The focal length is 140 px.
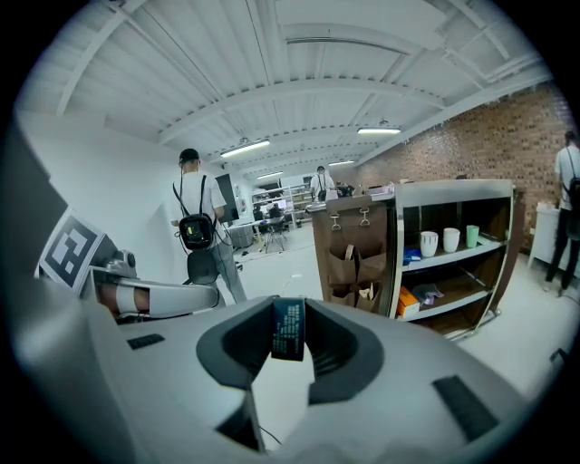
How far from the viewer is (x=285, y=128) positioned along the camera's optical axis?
2.805 meters

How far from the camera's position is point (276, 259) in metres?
2.726

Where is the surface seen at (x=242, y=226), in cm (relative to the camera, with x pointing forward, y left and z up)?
(360.6, 134.4, 13.5)

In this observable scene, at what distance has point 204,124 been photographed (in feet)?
6.346

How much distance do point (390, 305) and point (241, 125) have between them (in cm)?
347.6

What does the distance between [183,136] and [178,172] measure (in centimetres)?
77.1

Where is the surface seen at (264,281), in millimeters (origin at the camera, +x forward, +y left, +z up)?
(2006, 421, -776)

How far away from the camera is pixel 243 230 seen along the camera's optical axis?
3.855 metres

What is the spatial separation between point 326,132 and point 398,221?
3699 millimetres

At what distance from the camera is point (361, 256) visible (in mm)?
480

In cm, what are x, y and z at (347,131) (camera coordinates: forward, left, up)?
(296.3, -146.5, 259.9)

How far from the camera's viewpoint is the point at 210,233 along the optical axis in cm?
98.3

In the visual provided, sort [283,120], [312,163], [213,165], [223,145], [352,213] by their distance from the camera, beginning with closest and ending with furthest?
1. [352,213]
2. [283,120]
3. [223,145]
4. [213,165]
5. [312,163]

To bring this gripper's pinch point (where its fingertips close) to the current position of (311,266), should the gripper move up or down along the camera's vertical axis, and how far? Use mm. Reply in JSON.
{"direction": "down", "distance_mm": 524}

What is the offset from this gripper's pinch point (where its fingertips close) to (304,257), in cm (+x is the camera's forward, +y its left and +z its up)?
(245.8, -24.6, -45.9)

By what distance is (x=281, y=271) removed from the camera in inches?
86.87

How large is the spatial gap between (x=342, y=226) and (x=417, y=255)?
0.364 meters

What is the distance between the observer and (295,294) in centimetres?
154.2

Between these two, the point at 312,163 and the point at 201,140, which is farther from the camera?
the point at 312,163

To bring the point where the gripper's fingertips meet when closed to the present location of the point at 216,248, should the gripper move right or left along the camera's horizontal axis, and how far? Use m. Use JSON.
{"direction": "left", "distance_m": 0.627}

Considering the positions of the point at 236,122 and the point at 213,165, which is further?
the point at 213,165

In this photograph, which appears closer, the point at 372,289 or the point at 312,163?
the point at 372,289

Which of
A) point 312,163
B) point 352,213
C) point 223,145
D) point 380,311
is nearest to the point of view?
point 352,213

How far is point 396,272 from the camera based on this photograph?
416 millimetres

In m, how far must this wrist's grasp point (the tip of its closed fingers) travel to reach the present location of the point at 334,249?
0.431

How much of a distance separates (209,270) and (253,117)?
110.19 inches

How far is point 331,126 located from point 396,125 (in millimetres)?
1707
